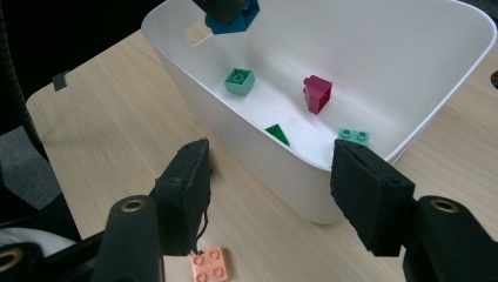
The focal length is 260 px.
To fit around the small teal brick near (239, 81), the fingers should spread 39 millimeters.
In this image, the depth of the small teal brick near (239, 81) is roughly 361 millimeters.
